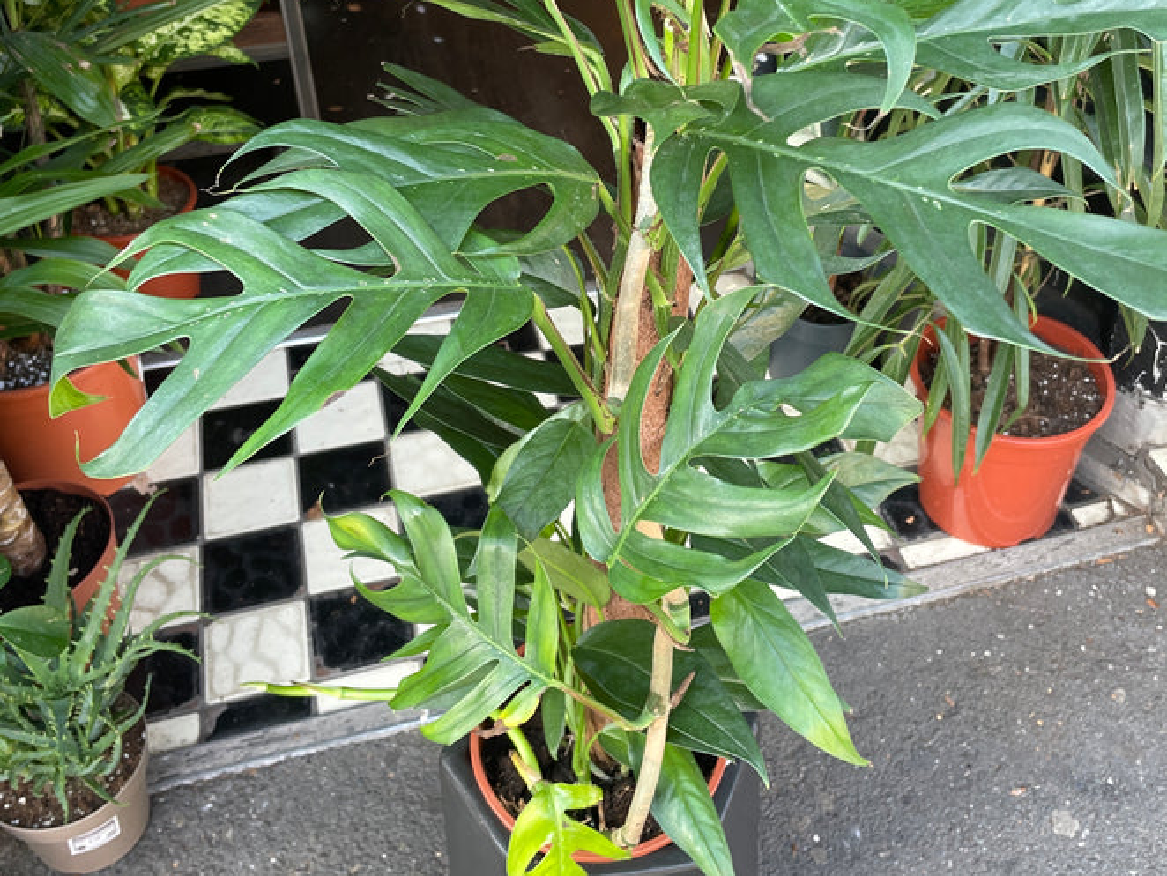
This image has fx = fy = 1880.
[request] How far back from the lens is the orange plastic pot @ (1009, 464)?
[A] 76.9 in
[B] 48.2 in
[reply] A
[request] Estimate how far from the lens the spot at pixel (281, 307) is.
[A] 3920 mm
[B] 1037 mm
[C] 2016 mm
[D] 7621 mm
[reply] B
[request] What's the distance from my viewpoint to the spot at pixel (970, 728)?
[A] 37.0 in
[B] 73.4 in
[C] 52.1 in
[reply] B
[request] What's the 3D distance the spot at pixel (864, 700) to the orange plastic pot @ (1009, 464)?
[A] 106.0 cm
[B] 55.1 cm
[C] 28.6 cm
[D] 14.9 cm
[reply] C
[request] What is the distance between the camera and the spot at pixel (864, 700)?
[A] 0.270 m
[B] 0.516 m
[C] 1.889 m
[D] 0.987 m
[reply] C
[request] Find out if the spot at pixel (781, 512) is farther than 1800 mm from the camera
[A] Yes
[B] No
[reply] B
